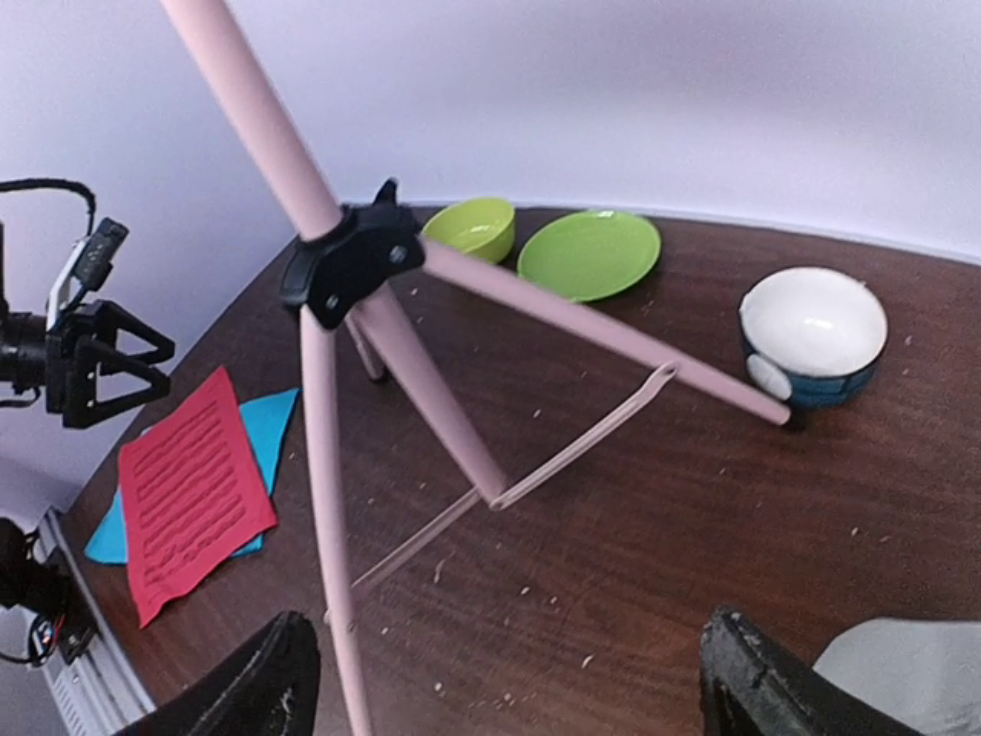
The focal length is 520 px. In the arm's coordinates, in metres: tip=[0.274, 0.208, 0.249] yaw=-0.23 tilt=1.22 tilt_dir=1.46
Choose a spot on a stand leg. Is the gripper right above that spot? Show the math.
Stand leg: at (448, 264)
Where the gripper would land: (627, 725)
Error right in the picture ≈ -0.024 m
Error up in the picture ≈ 0.147 m
Picture right, in the arm's axes = (cos(yaw), sin(yaw)) = (cos(-0.23), sin(-0.23)) = (0.974, -0.228)
Picture up, in the arm's axes = (-sin(yaw), cos(yaw)) = (0.228, 0.974)
Move = error right × picture right + error up × picture up = -0.024 × (0.974, -0.228) + 0.147 × (0.228, 0.974) = (0.010, 0.149) m
Goal = tip + move = (0.274, 0.208) + (0.010, 0.149) = (0.284, 0.357) m
Length of the move = √(0.010² + 0.149²) = 0.149 m
Lined up (within 0.02 m)? 0.149 ≥ 0.02, so no
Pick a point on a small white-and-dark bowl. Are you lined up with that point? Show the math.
Small white-and-dark bowl: at (813, 322)
Where the gripper would land: (627, 725)
Error right in the picture ≈ 0.195 m
Error up in the picture ≈ 0.250 m
Picture right, in the arm's axes = (cos(yaw), sin(yaw)) = (cos(-0.23), sin(-0.23)) = (0.974, -0.228)
Picture up, in the arm's axes = (-sin(yaw), cos(yaw)) = (0.228, 0.974)
Move = error right × picture right + error up × picture up = 0.195 × (0.974, -0.228) + 0.250 × (0.228, 0.974) = (0.247, 0.199) m
Goal = tip + move = (0.274, 0.208) + (0.247, 0.199) = (0.521, 0.407) m
Length of the move = √(0.247² + 0.199²) = 0.317 m
Lined up (within 0.02 m)? 0.317 ≥ 0.02, so no
